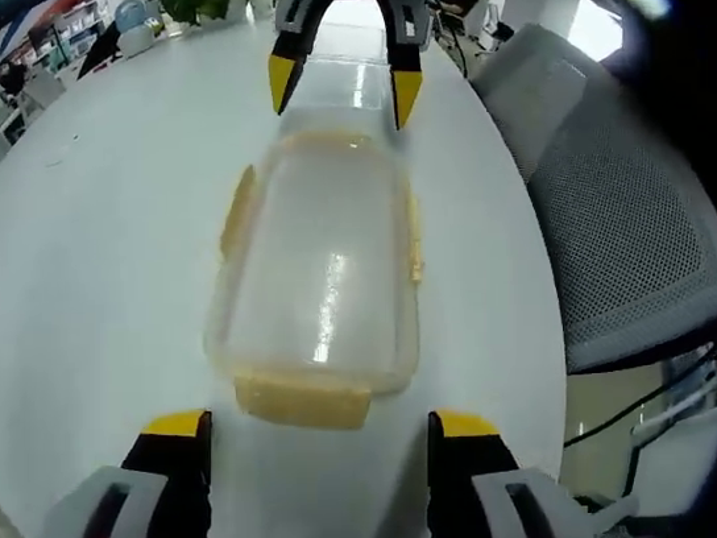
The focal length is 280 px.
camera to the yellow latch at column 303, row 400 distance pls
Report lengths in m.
0.122
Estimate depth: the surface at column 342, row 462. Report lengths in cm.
11.1
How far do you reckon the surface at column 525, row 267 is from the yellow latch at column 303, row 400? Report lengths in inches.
6.6
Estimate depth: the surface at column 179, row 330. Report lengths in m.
0.132
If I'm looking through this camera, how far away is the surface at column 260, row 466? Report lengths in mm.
105
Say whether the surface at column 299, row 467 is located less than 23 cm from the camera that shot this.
Yes.
